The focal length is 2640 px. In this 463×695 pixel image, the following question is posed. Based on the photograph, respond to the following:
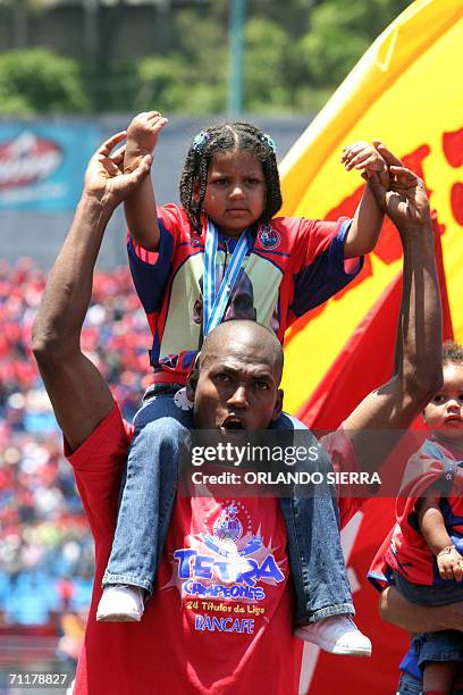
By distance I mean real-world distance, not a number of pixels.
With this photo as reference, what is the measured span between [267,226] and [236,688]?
1671 millimetres

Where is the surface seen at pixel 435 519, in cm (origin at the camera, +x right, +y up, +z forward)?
(48, -40, 621)

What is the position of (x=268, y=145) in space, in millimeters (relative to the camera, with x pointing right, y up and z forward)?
(92, 502, 6562)

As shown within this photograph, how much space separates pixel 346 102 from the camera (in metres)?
8.45

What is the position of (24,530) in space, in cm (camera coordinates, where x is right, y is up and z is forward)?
(-219, -194, 2791)

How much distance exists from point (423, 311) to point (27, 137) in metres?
35.7

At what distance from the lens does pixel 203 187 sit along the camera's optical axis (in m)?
6.47

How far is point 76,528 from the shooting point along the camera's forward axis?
27.6m

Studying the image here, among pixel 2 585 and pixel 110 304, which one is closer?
pixel 2 585

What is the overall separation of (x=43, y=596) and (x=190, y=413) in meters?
20.1

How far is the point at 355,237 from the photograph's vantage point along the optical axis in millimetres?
6187

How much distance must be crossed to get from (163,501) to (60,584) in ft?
66.2

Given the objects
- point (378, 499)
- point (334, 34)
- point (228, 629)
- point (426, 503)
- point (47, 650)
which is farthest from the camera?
point (334, 34)

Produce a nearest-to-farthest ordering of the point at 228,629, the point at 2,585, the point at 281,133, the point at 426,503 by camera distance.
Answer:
the point at 228,629 < the point at 426,503 < the point at 2,585 < the point at 281,133

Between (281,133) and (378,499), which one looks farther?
(281,133)

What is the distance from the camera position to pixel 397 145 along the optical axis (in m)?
8.35

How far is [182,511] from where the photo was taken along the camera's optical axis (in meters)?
5.38

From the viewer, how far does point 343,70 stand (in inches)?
3049

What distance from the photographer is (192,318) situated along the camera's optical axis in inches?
244

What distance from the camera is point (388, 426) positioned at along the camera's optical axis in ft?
18.2

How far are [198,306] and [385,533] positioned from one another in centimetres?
183

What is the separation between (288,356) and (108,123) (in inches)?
1203
